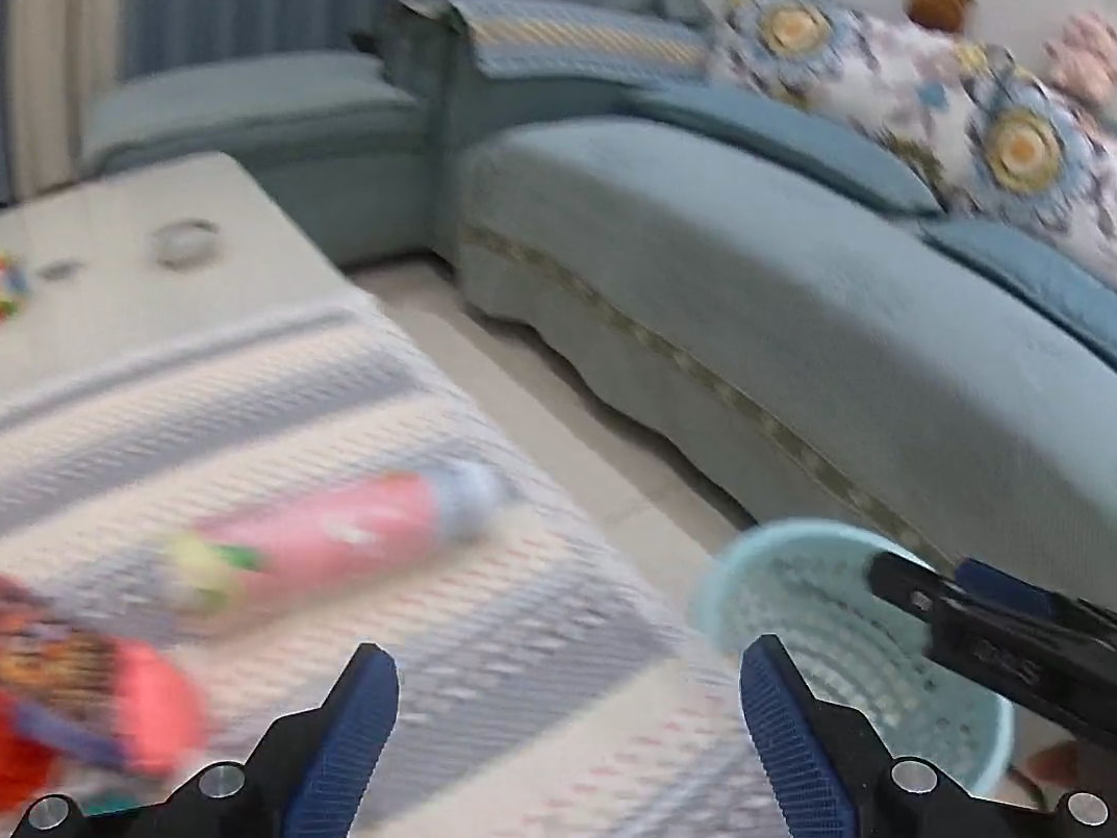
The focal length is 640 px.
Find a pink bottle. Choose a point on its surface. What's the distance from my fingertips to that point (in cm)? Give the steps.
Where the fingertips would meet: pixel (570, 659), depth ≈ 13.1 cm
Pink bottle: pixel (238, 565), depth ≈ 24.9 cm
Ahead = object depth − fingertip depth = 24.9 − 13.1 = 11.8 cm
Right of the fingertips ≈ -14.3 cm
Down from the fingertips ≈ -0.3 cm
Distance = √(ahead² + right² + down²) = √(11.8² + (-14.3)² + (-0.3)²) = 18.5 cm
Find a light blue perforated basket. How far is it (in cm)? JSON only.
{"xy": [793, 580], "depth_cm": 52.4}
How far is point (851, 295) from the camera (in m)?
0.70
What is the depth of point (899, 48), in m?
0.94
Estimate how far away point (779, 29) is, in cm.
109.1
